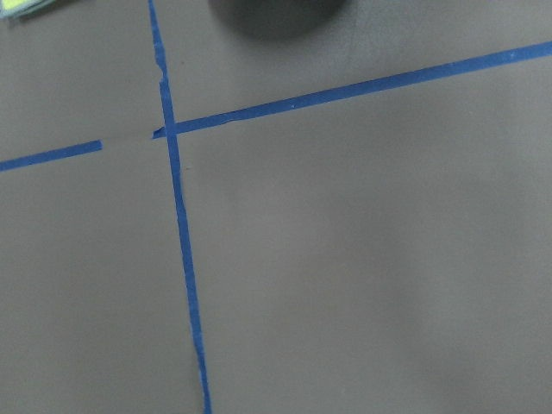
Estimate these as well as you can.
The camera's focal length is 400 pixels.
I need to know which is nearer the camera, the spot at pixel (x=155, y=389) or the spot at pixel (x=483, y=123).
The spot at pixel (x=483, y=123).
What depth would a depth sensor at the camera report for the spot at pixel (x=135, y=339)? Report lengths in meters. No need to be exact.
Roughly 0.37 metres.
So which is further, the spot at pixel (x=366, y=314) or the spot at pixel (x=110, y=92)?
The spot at pixel (x=110, y=92).
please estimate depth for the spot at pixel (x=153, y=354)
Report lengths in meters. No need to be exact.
Roughly 0.37 metres.
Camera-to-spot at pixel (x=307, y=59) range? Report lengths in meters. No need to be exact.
Roughly 0.33 metres.
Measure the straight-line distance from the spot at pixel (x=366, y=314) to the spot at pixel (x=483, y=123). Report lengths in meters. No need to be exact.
Roughly 0.17 metres.
